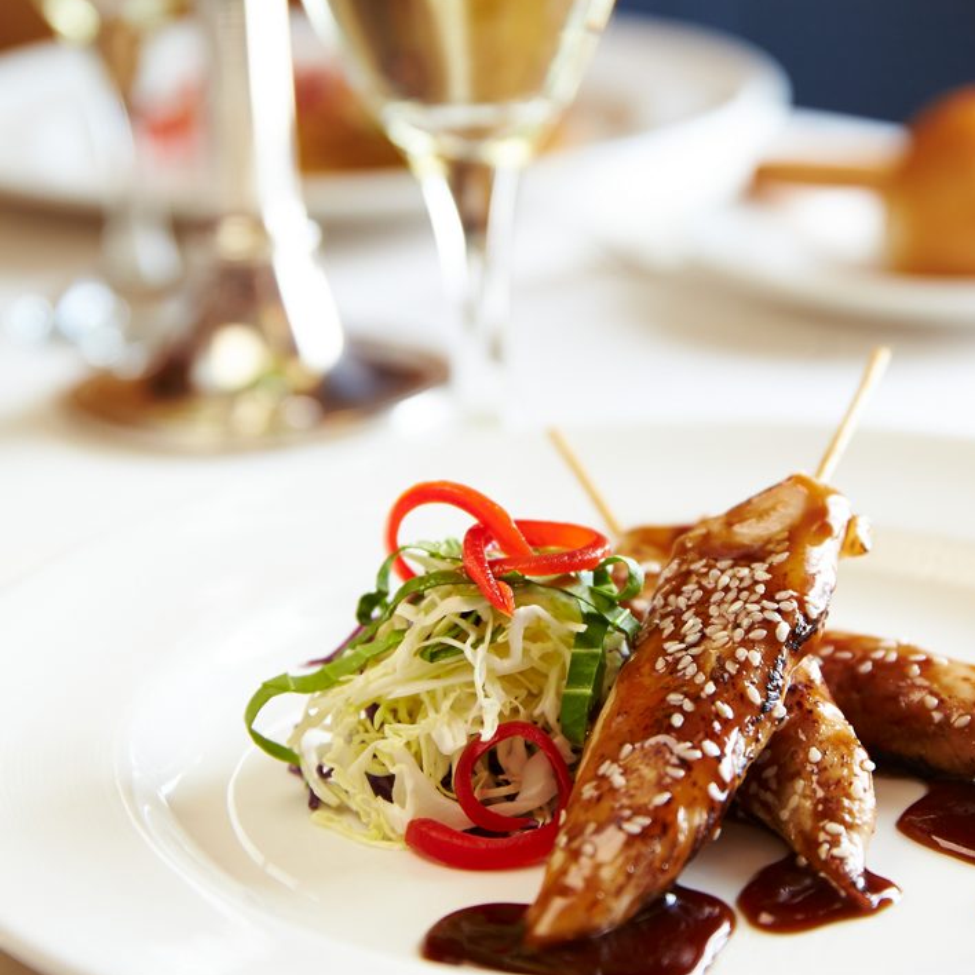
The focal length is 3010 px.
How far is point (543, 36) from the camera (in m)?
0.71
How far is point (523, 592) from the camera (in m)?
0.58
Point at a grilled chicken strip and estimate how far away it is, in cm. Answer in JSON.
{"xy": [690, 704], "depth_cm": 54.8}
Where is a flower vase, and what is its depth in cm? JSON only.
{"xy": [251, 146], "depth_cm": 78.2}
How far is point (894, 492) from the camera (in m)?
0.67
